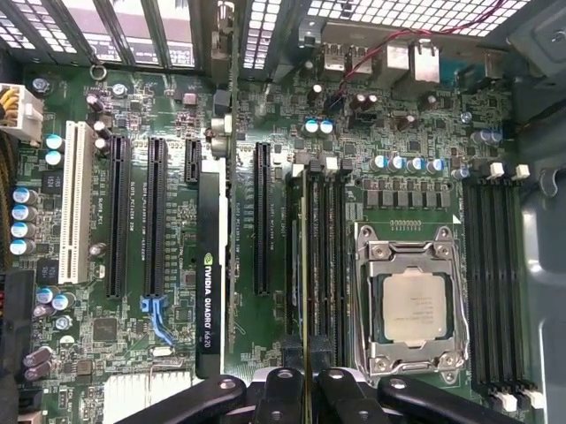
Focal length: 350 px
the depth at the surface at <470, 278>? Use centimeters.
23.5
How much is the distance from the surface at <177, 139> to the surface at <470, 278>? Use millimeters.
210
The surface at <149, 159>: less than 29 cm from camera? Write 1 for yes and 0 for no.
1
